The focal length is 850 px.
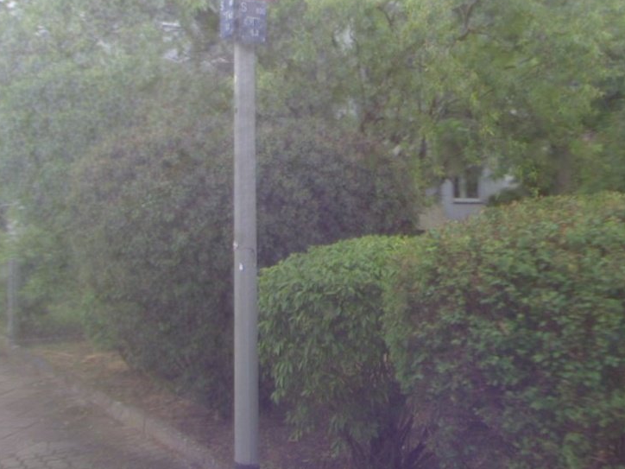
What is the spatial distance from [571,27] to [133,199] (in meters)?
4.49

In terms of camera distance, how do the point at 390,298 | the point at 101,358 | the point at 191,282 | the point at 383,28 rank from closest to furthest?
the point at 390,298
the point at 191,282
the point at 383,28
the point at 101,358

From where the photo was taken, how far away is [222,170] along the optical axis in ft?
16.3

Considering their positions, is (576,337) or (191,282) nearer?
(576,337)

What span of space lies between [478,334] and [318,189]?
2.36m

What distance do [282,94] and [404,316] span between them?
291 cm

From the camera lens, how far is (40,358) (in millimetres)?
8414

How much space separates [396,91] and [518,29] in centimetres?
118

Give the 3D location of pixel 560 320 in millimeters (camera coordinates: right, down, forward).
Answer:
(835, 281, 2868)

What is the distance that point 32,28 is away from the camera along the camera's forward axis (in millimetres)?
6869

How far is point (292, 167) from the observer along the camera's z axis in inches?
205

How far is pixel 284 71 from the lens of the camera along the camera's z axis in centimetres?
612

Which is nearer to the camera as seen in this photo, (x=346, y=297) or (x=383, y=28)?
(x=346, y=297)

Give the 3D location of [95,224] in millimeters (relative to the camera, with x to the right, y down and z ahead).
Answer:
(-1456, -61, 5655)

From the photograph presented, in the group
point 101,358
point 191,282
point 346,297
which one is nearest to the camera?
point 346,297

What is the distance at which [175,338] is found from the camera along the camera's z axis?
5652 mm

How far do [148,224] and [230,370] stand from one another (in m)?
1.35

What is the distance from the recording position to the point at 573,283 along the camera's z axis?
2.88m

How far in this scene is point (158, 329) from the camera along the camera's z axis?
5529mm

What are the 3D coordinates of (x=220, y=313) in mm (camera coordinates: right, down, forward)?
(-582, 481, 5325)

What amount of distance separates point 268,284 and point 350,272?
18.8 inches

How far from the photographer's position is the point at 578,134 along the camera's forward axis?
7.97m
